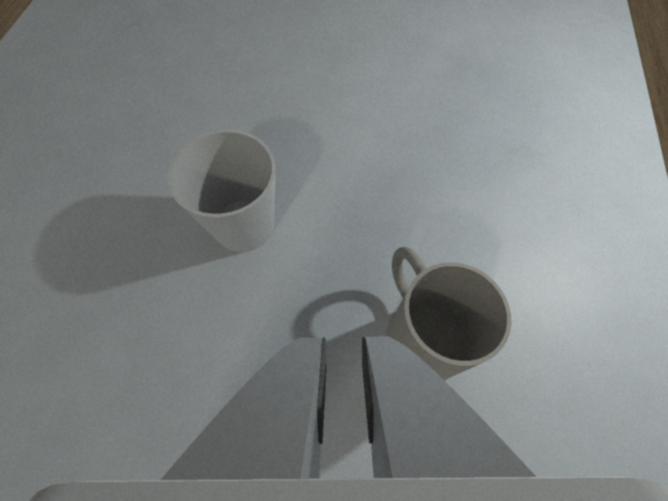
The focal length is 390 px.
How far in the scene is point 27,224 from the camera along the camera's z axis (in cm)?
41.6

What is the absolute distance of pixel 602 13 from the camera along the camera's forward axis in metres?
0.575

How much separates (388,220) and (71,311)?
0.329 metres

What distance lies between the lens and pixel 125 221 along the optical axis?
16.47 inches

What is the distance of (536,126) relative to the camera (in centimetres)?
48.1

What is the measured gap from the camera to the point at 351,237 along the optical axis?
16.24 inches

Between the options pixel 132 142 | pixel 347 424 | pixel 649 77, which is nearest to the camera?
pixel 347 424

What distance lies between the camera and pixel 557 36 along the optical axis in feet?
1.811

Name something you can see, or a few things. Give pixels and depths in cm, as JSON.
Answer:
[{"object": "mug", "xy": [448, 314], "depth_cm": 37.2}]

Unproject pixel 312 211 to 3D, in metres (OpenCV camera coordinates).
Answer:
(-0.024, -0.042, 0.426)

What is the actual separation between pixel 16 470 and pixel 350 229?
1.176ft

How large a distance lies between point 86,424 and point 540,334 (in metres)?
0.417

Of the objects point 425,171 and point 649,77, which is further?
point 649,77

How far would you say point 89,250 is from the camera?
40.3 cm

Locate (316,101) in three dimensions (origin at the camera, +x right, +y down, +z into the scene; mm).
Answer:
(-22, -190, 495)

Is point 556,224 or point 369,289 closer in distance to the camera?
point 369,289

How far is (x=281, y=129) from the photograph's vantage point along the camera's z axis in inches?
18.69

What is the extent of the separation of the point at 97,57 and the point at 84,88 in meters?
0.057
